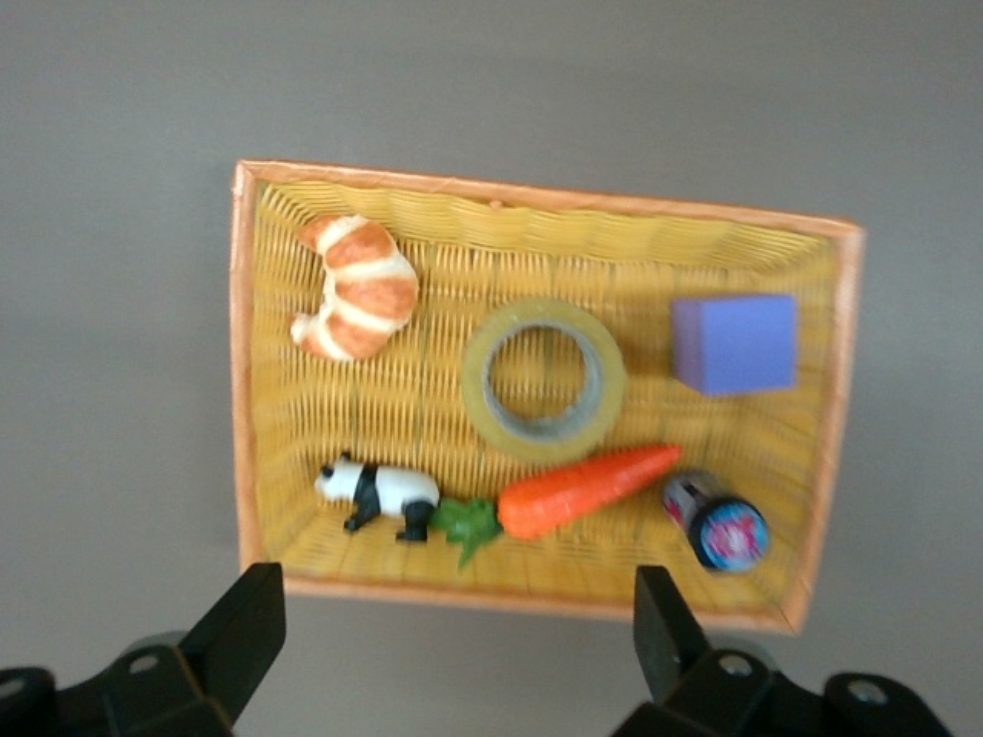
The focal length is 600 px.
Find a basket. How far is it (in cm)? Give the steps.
Position in the image: (489, 244)
Endpoints: (233, 372), (844, 424)
Apparent span = sqrt((844 - 233)^2 + (424 - 372)^2) = 613 px
Physical span: about 40.1 cm
Depth = focal length * physical span / apparent span = 600 * 40.1 / 613 = 39.2 cm
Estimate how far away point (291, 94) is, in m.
0.412
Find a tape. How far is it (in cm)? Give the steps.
Position in the image: (564, 438)
Endpoints: (468, 343), (617, 417)
Apparent span = sqrt((617 - 468)^2 + (417 - 343)^2) = 166 px
Physical span: about 11.2 cm
Depth = focal length * physical span / apparent span = 600 * 11.2 / 166 = 40.5 cm
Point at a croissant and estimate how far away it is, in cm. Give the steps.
Position in the image: (370, 283)
Endpoints: (351, 359), (360, 217)
Apparent span = sqrt((360 - 351)^2 + (359 - 217)^2) = 142 px
Physical span: about 9.4 cm
Depth = focal length * physical span / apparent span = 600 * 9.4 / 142 = 39.7 cm
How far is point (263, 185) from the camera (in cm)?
37.2
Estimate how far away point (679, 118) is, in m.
0.419
